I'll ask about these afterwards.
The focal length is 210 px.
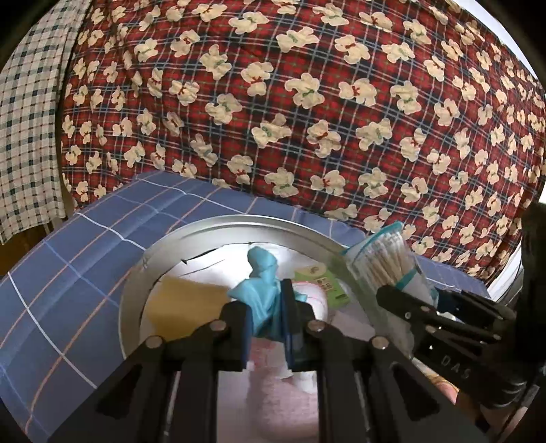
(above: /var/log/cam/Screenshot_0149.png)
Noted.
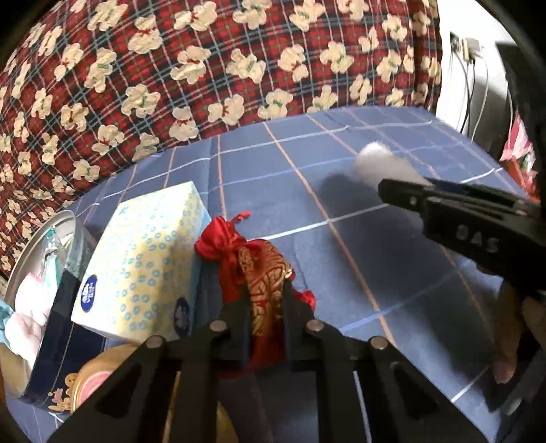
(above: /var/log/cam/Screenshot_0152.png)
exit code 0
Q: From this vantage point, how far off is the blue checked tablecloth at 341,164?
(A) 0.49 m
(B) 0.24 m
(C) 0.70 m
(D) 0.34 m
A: (B)
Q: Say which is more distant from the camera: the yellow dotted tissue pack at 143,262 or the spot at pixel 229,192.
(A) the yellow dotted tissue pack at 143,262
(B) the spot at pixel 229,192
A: (B)
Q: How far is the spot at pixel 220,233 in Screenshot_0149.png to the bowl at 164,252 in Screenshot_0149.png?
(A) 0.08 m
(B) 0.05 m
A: (A)
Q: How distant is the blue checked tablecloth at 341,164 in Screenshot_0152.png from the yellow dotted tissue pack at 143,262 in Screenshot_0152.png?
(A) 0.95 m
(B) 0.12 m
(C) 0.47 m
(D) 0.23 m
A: (D)
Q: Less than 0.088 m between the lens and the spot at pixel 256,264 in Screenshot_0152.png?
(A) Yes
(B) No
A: (B)
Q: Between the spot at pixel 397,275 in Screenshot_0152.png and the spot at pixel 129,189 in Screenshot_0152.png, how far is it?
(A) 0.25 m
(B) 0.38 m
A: (B)
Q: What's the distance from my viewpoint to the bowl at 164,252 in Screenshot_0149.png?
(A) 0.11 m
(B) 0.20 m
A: (B)
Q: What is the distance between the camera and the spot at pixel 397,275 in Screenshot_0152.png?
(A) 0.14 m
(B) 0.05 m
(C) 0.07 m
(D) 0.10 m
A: (A)
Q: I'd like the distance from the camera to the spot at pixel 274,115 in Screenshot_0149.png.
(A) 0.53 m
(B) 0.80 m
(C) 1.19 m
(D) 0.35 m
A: (D)
